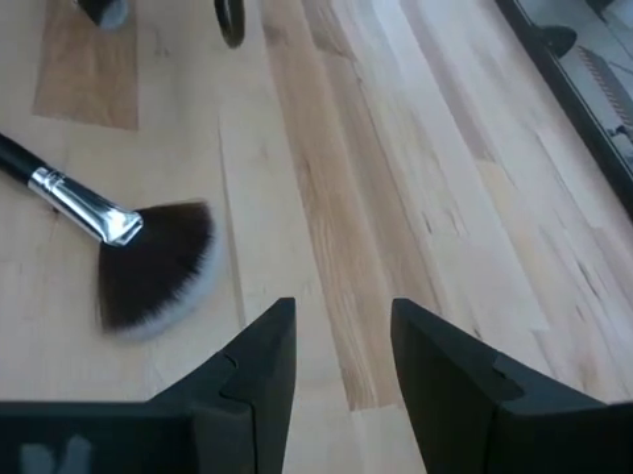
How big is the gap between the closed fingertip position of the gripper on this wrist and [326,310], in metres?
0.105

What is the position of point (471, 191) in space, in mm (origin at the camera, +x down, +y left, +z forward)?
(-35, -118, 332)

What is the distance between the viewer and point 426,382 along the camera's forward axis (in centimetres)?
8.3

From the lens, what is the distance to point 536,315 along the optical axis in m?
0.294

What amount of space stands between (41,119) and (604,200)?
1.617 ft

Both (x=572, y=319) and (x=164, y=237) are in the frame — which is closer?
(x=164, y=237)

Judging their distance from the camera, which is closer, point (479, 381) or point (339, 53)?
point (479, 381)

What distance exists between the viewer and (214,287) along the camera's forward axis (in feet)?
0.621

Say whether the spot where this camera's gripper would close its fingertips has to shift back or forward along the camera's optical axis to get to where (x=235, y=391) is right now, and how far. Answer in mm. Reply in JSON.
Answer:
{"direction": "back", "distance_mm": 48}

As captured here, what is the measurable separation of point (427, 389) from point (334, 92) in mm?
264

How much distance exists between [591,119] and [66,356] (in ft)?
1.848

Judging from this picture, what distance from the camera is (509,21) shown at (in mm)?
594

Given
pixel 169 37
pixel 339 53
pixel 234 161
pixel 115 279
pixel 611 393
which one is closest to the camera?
pixel 115 279

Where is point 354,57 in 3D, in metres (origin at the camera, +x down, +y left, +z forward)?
(-0.146, -0.030, 0.350)

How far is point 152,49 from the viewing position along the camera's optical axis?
244 millimetres

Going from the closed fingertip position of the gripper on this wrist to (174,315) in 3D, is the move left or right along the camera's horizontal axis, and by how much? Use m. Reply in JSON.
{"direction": "left", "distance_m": 0.066}

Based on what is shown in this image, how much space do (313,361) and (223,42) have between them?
0.210m

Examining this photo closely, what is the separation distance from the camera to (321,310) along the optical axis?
211 millimetres

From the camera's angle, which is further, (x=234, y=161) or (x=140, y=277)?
(x=234, y=161)

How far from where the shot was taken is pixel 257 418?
0.060 meters

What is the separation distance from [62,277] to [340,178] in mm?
163

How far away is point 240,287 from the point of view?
0.641 ft

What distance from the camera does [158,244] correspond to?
0.184 meters

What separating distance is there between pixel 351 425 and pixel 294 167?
0.142 m

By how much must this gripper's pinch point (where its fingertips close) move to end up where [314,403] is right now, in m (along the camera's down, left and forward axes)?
(0.053, 0.008, 0.076)

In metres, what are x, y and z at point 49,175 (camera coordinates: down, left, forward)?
(-0.024, 0.106, 0.167)

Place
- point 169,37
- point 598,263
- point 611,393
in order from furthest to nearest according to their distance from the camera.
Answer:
point 598,263, point 611,393, point 169,37
